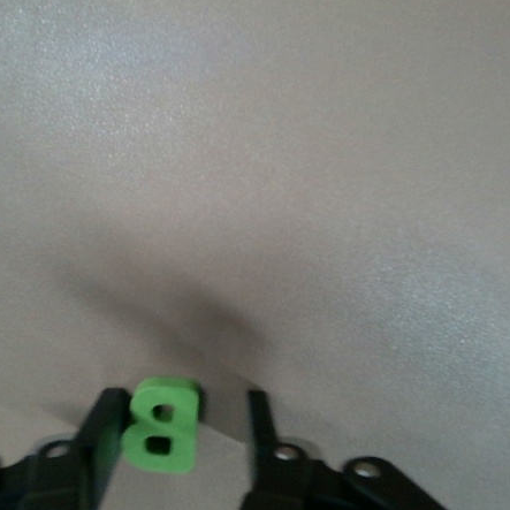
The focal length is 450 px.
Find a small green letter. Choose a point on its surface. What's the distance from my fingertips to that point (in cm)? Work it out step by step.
Where the fingertips would meet: at (183, 428), depth ~ 16.4 cm
Small green letter: at (158, 443), depth ~ 15.3 cm
Ahead = object depth - fingertip depth = 15.3 - 16.4 = -1.1 cm
Right of the fingertips ~ -0.8 cm
Down from the fingertips ~ 0.1 cm
Distance = sqrt(ahead**2 + right**2 + down**2) = sqrt((-1.1)**2 + (-0.8)**2 + 0.1**2) = 1.4 cm
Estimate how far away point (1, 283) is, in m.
0.148
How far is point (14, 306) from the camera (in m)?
0.149
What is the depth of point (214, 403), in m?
0.155
